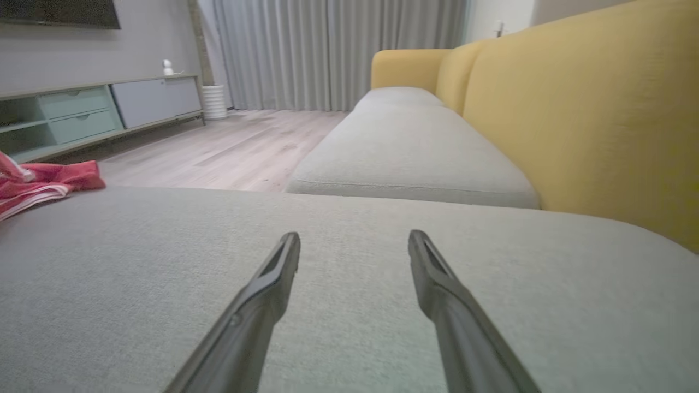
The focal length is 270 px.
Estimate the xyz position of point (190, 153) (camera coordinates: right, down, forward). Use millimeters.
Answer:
(-1169, -476, 1957)

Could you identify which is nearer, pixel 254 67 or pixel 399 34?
pixel 399 34

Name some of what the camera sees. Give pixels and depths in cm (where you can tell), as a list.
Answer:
- garment (38,183)
- low cabinet (98,109): 177.6 cm
- grey seat cushion (349,284): 23.5 cm

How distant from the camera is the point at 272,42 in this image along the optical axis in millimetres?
3364

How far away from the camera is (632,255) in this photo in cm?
28.8

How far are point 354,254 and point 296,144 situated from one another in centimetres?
198.9

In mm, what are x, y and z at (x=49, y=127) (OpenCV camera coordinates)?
(-1800, -543, 1516)

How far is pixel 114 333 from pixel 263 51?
4051 mm

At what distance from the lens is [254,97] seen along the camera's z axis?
3.734 m

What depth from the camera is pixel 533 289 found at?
0.768 feet

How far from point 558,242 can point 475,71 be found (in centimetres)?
122.4

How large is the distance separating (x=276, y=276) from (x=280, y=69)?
13.266 ft

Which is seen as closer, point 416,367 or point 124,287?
point 416,367

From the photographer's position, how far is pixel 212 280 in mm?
241

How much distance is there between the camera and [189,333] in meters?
0.196

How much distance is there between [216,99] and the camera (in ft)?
9.912

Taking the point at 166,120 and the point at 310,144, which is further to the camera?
the point at 166,120

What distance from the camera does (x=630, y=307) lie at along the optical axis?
217 millimetres
